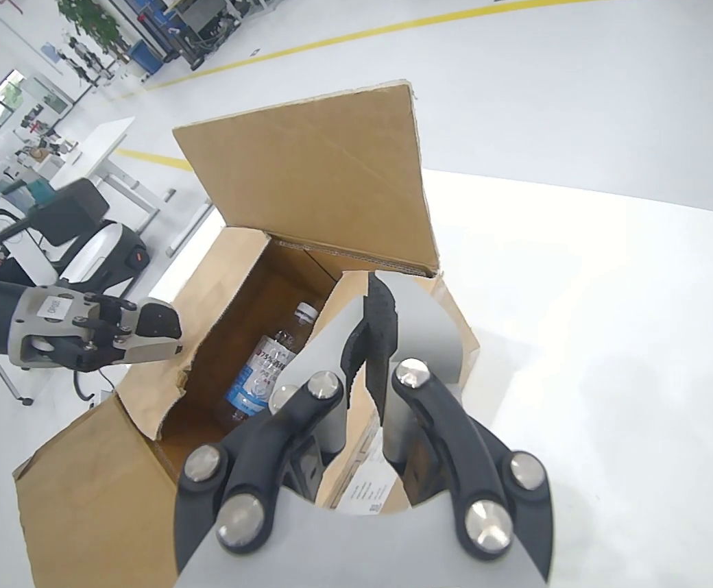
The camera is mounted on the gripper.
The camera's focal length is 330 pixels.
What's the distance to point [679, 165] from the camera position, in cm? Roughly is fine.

92 cm.

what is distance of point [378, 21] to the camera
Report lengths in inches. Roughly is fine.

94 in.

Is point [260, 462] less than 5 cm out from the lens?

No.

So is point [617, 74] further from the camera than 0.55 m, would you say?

Yes.

